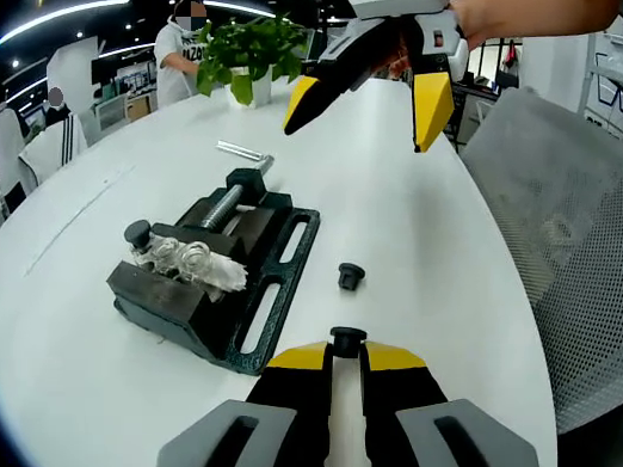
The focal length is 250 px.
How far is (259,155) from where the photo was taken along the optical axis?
262 mm

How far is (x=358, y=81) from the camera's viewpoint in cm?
17.3

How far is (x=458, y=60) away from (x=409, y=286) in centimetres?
16.3

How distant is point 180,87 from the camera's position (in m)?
1.156

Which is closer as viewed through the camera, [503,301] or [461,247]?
[503,301]

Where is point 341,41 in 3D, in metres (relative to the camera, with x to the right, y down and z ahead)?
(0.019, -0.152, 0.156)

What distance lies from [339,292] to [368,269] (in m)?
0.032

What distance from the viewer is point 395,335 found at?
144mm

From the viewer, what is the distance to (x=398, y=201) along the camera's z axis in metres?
0.263

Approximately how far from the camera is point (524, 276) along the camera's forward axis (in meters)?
0.173

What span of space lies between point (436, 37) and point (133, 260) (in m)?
0.308

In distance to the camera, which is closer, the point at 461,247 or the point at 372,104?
the point at 461,247

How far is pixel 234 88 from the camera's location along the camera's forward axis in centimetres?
57.9

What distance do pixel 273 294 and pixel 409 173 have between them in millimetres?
249

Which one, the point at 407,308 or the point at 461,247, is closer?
the point at 407,308

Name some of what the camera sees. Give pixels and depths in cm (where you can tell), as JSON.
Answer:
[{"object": "dark stopper", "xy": [137, 233], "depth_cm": 12.4}, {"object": "black vise", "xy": [178, 302], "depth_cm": 11.2}, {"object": "grey mesh chair", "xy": [584, 256]}]

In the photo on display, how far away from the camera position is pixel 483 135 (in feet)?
0.999

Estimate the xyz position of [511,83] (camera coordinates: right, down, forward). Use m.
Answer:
(2.074, -1.653, 1.690)
